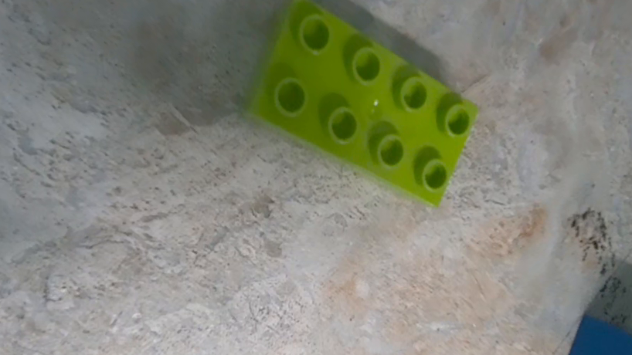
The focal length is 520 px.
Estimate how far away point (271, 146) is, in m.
0.161
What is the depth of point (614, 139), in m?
0.203
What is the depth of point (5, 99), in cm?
13.5
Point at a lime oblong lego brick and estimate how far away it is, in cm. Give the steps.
Pixel: (339, 92)
Opposite edges: (271, 51), (462, 149)
Size in the image = √((462 - 271)² + (149 - 51)²) = 215 px
True size ≈ 6.4 cm
Depth = focal length × true size / size in the image = 520 × 6.4 / 215 = 15.5 cm
